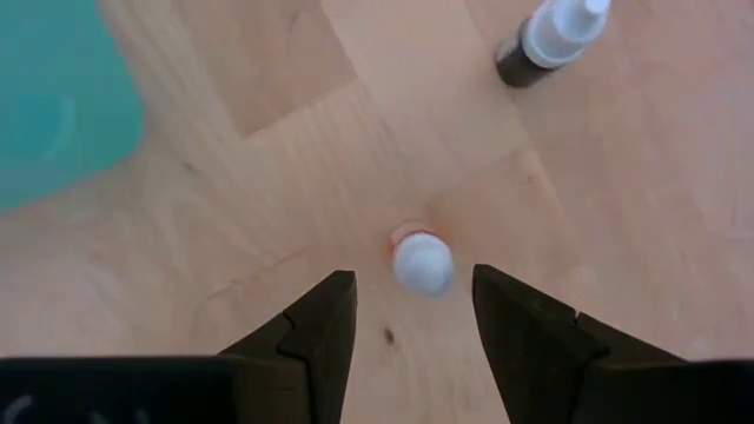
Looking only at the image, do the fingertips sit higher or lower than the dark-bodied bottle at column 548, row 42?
In the image, the fingertips appear lower than the dark-bodied bottle at column 548, row 42.
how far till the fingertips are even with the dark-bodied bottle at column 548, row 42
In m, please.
Roughly 0.020 meters ahead of the tips.
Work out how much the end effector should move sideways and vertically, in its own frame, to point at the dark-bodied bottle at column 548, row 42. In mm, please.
Shift 37 millimeters right and 64 millimeters up.
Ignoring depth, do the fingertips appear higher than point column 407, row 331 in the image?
Yes.
